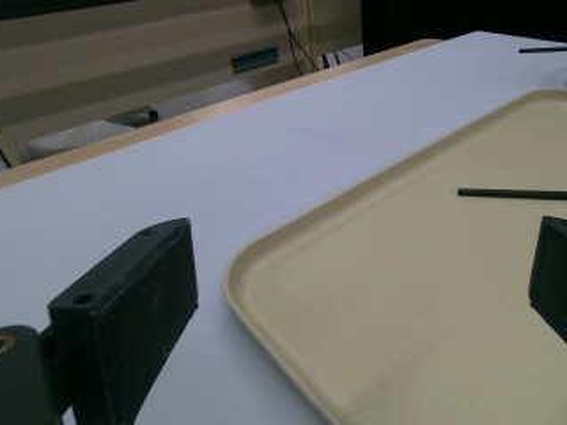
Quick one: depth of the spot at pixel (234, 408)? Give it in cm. Somewhere near 16.0 centimeters.
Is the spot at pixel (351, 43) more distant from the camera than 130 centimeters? yes
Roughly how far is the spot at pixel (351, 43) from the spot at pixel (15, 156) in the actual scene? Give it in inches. ~50.1 inches
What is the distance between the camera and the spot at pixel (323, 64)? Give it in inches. Roughly 62.4 inches.
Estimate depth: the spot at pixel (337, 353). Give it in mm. About 171 millimeters.
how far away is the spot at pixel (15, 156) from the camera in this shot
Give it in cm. The depth is 124.5 centimeters.
